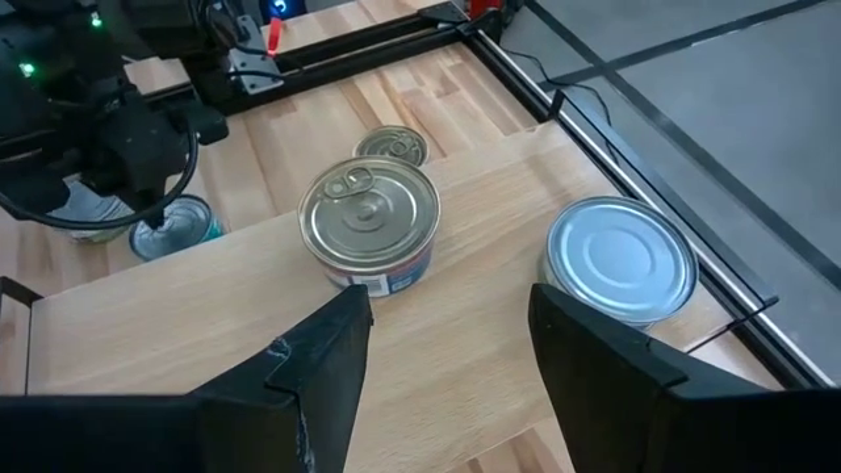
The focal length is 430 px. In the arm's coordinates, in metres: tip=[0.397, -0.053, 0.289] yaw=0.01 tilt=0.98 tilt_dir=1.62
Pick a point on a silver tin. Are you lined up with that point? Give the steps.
Silver tin: at (396, 142)
Where the gripper would land if lowered vertically: (452, 428)
Gap right in the image: about -0.051 m
Gap up in the image: about 0.321 m
Image right, in the arm's axes = (cos(yaw), sin(yaw)) = (cos(0.01), sin(0.01)) = (1.000, 0.010)
Image up, in the arm's axes = (-sin(yaw), cos(yaw)) = (-0.010, 1.000)
Move = gap right * image right + gap up * image up = -0.051 * (1.000, 0.010) + 0.321 * (-0.010, 1.000) = (-0.054, 0.320) m
Goal = tip + move = (0.397, -0.053) + (-0.054, 0.320) = (0.343, 0.267) m
Length of the move = sqrt((-0.054)^2 + 0.320^2) = 0.325 m
Lined up (within 0.02 m)? 0.325 >= 0.02, so no
